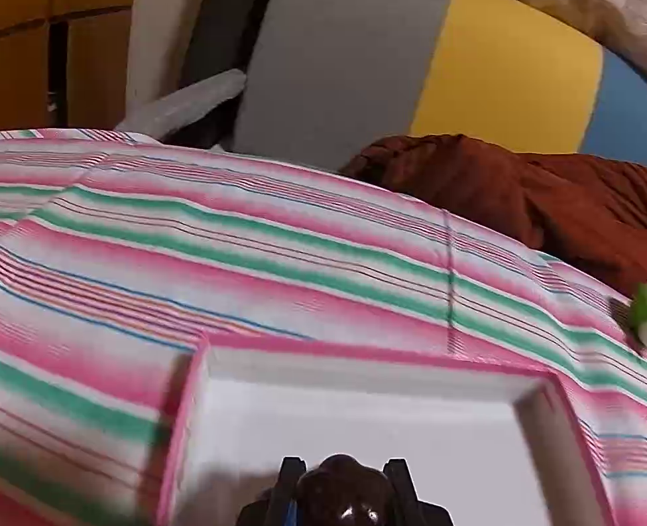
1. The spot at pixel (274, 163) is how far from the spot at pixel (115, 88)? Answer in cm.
102.6 centimetres.
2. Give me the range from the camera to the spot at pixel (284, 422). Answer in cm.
17.6 centimetres.
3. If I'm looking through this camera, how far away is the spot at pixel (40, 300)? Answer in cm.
21.5 centimetres.
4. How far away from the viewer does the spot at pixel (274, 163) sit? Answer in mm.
411 millimetres.
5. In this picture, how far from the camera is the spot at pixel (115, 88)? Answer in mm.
1091 millimetres.
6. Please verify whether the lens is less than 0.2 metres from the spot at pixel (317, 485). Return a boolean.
True
